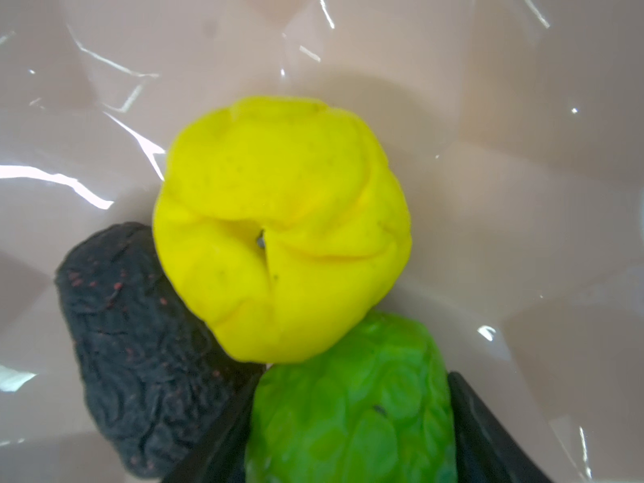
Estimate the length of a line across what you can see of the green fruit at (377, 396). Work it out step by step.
True size ≈ 5.6 cm
Opposite edges: (254, 396), (450, 396)
Apparent size = 450 - 254 = 196 px
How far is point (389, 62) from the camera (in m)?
0.078
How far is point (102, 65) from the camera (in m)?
0.082
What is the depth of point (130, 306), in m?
0.082
